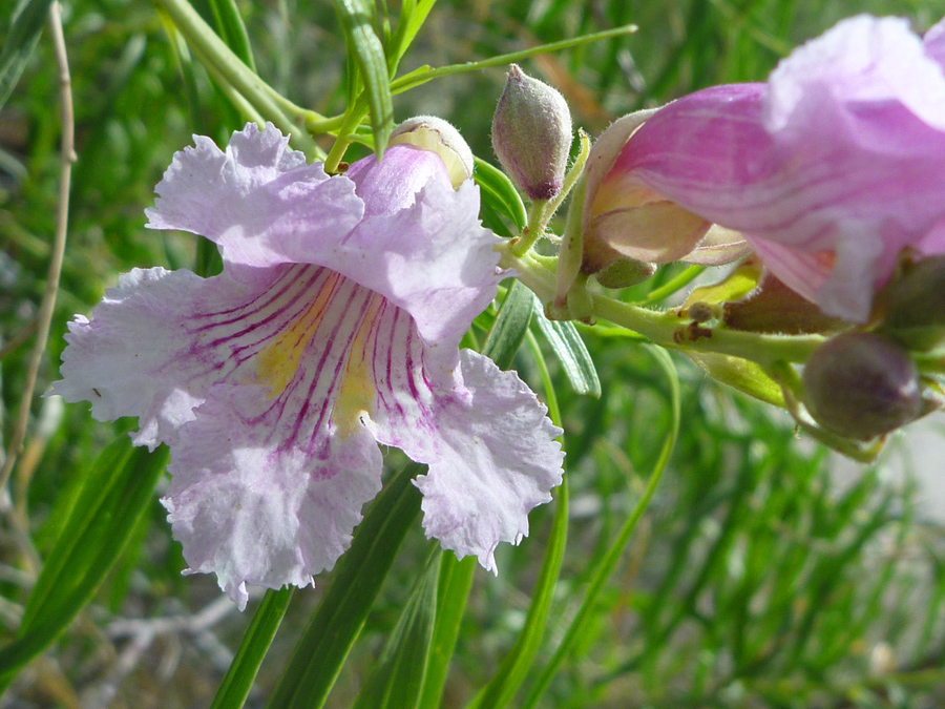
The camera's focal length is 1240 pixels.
[request] Any idea how far the green stem @ (668, 321) is from the ruffled petal @ (462, 437)? Use a full sentence.
[reply] The estimated distance from the ruffled petal @ (462, 437) to the green stem @ (668, 321) is 1.7 centimeters.
[request] Can you estimate how wide the green stem @ (668, 321) actually is? Use a full sentence.
[reply] A gripper closing on the green stem @ (668, 321) needs an opening of about 0.2 centimeters.
